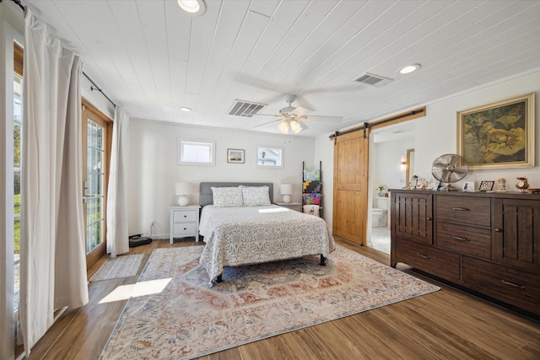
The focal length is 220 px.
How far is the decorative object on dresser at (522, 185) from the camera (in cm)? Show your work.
Edge pixels: (522, 176), (522, 192)
Real span ≈ 16.1 cm
Apparent span = 192 - 176 = 16 px
Depth = focal length * real span / apparent span = 220 * 16.1 / 16 = 221.4 cm
